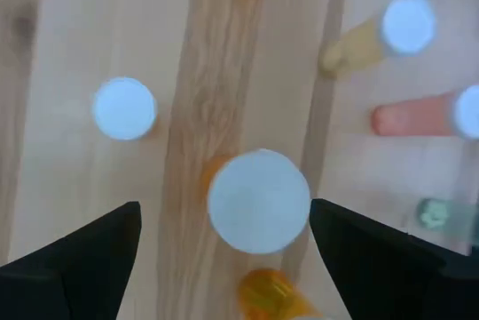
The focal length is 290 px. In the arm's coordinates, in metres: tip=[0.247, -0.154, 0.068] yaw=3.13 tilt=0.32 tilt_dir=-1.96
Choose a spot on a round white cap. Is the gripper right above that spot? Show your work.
Round white cap: at (409, 18)
Spot straight below the gripper: (217, 205)
Gap right in the image: about 0.089 m
Gap up in the image: about 0.084 m
Image right, in the arm's axes = (cos(yaw), sin(yaw)) = (cos(3.13), sin(3.13)) = (-1.000, 0.012)
Image up, in the arm's axes = (-sin(yaw), cos(yaw)) = (-0.012, -1.000)
Move = gap right * image right + gap up * image up = 0.089 * (-1.000, 0.012) + 0.084 * (-0.012, -1.000) = (-0.090, -0.083) m
New position = tip + move = (0.247, -0.154) + (-0.090, -0.083) = (0.157, -0.237) m
Distance to move = sqrt((-0.090)^2 + (-0.083)^2) = 0.122 m
Lined up (within 0.02 m)? 0.122 >= 0.02, so no
